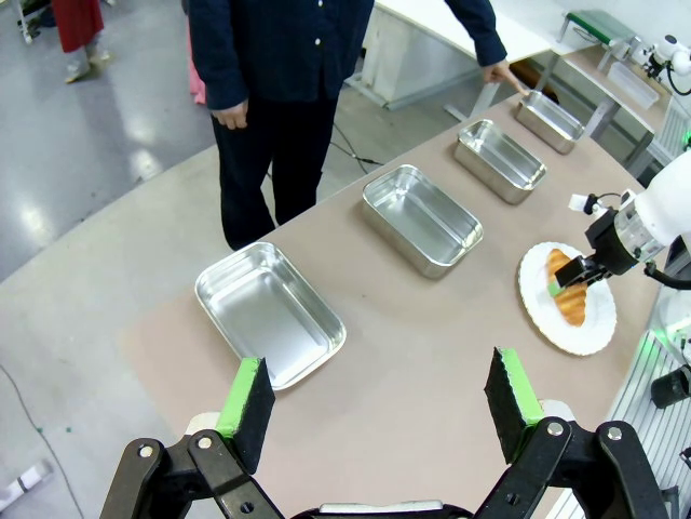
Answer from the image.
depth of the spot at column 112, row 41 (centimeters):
242
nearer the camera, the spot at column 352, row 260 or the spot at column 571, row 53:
spot at column 352, row 260
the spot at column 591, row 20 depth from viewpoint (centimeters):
128
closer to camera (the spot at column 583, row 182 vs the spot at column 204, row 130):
spot at column 583, row 182
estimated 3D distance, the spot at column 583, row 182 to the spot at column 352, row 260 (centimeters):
64
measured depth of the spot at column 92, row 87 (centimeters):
208
